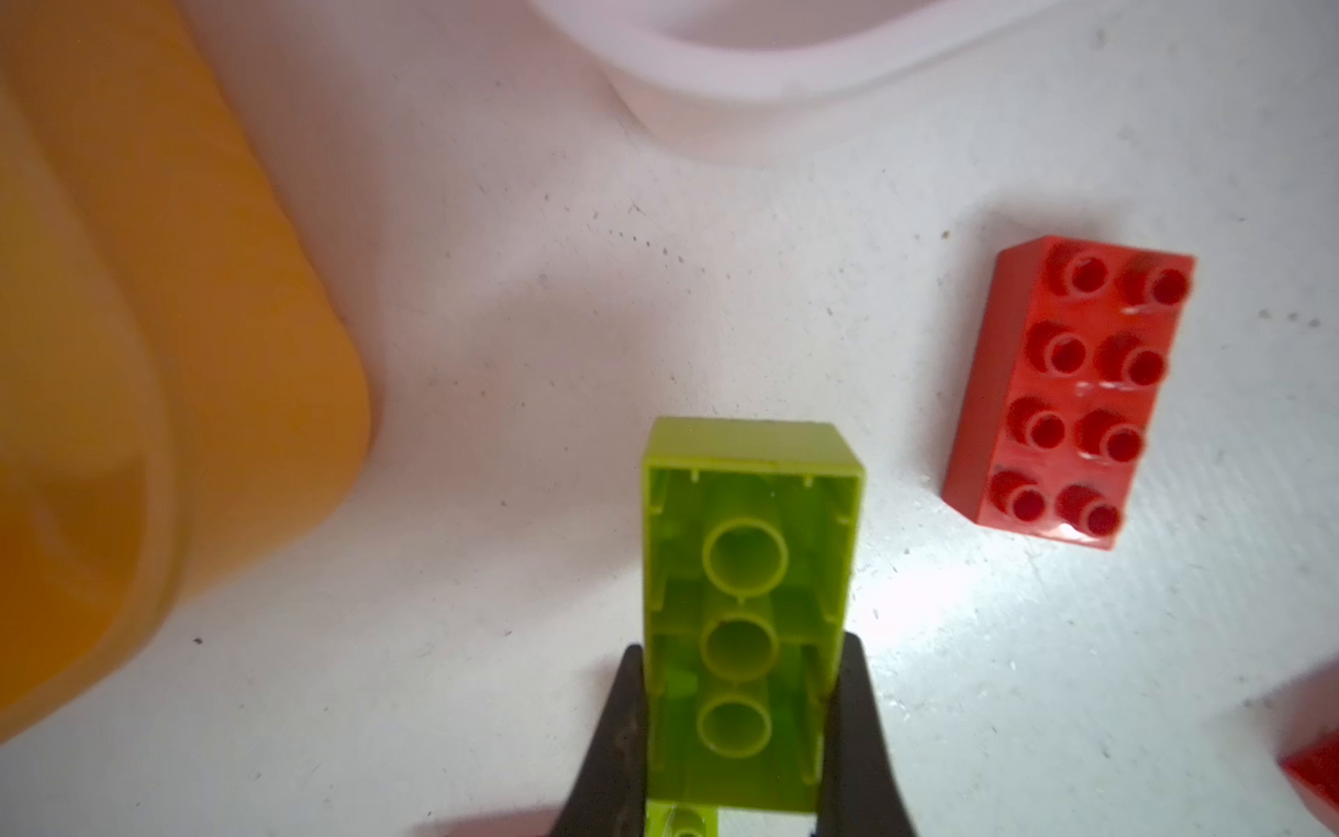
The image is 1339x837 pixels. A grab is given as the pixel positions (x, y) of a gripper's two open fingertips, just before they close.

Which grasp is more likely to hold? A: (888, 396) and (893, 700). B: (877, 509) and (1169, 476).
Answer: B

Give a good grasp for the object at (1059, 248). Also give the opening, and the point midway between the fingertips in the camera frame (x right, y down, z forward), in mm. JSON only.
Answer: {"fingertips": [[1001, 550], [1050, 207]], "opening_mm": 82, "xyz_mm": [90, -6, 119]}

